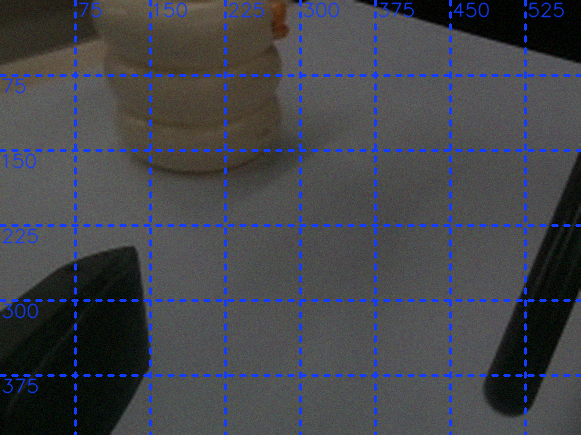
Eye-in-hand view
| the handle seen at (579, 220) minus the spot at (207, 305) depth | -130 mm |
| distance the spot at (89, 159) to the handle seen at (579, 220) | 300 mm |
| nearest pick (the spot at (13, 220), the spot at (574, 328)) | The spot at (574, 328) |
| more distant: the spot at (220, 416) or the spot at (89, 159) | The spot at (89, 159) |
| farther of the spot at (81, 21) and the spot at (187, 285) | The spot at (81, 21) |
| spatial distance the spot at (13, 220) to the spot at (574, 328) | 287 mm |
